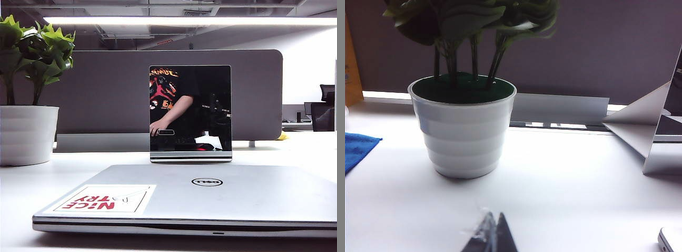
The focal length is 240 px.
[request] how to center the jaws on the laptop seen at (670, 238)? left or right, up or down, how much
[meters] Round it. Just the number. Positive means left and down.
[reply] [-0.18, 0.16]
